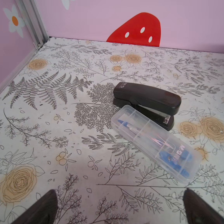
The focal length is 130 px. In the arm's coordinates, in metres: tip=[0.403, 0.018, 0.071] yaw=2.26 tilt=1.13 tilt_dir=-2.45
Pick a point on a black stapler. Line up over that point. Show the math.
Black stapler: at (146, 98)
Spot straight below the gripper: (120, 209)
Offset right in the picture ≈ 0.038 m
Offset up in the picture ≈ 0.120 m
Picture right, in the arm's axes = (cos(yaw), sin(yaw)) = (cos(2.26), sin(2.26)) = (-0.636, 0.772)
Picture up, in the arm's axes = (-sin(yaw), cos(yaw)) = (-0.772, -0.636)
Move = offset right · picture right + offset up · picture up = 0.038 · (-0.636, 0.772) + 0.120 · (-0.772, -0.636) = (-0.117, -0.047) m
Target = tip + move = (0.403, 0.018) + (-0.117, -0.047) = (0.286, -0.029) m
Distance to move = √((-0.117)² + (-0.047)²) = 0.126 m
Lined up before the move (within 0.02 m)? 0.126 ≥ 0.02, so no
